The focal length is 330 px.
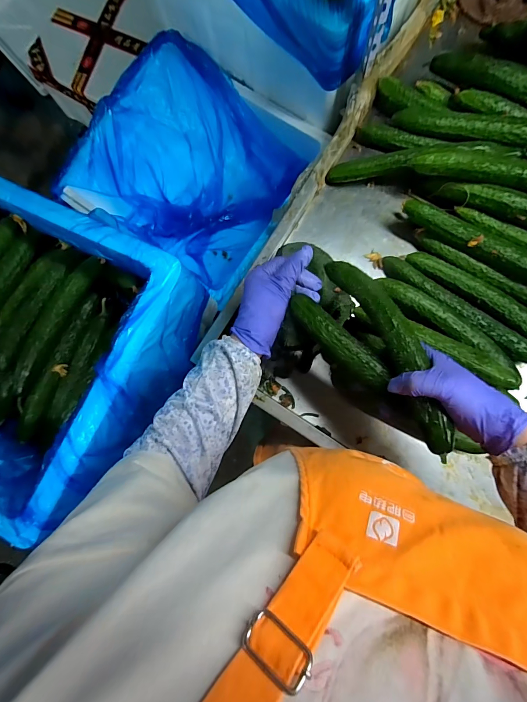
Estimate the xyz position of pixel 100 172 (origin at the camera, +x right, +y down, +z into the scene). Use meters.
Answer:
(-0.346, -0.380, 0.706)

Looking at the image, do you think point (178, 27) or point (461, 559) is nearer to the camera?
point (461, 559)

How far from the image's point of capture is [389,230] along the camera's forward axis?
537 millimetres

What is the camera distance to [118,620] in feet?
0.527

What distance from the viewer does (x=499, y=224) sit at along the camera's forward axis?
1.624 feet

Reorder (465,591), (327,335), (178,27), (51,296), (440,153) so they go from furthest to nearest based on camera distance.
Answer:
(178,27) > (51,296) > (440,153) > (327,335) > (465,591)

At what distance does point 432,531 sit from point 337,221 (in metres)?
0.466

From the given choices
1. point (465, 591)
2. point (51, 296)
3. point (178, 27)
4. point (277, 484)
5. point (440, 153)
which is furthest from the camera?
point (178, 27)

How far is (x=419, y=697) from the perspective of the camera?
0.481 feet

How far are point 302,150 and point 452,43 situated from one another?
29.2cm

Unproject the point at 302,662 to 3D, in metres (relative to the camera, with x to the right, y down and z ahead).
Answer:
(0.017, 0.138, 0.147)

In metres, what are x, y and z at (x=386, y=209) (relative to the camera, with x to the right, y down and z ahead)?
(0.200, -0.230, 0.540)

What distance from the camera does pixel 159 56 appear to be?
0.650 meters

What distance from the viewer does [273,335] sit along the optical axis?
41.4 cm

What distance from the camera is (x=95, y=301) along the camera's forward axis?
1.713 ft

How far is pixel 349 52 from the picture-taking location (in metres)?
0.484

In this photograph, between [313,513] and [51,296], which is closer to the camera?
[313,513]

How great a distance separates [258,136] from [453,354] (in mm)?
559

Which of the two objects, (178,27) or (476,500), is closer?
(476,500)

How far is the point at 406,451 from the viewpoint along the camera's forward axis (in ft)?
1.648

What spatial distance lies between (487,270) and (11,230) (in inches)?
27.88

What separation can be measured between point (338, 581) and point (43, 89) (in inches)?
75.27
